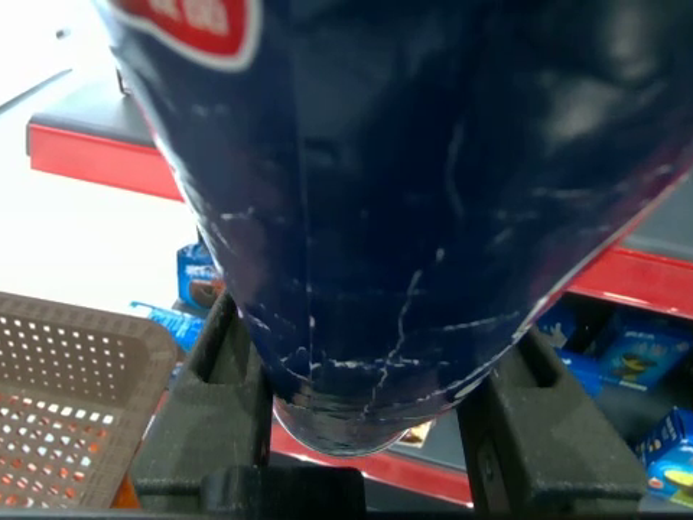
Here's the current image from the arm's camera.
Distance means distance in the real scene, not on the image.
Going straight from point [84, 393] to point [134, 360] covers 59 millimetres.
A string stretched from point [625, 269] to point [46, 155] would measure 476 millimetres.
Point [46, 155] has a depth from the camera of 405 millimetres.
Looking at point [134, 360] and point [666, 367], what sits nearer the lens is point [134, 360].
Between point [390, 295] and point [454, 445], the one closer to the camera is point [390, 295].
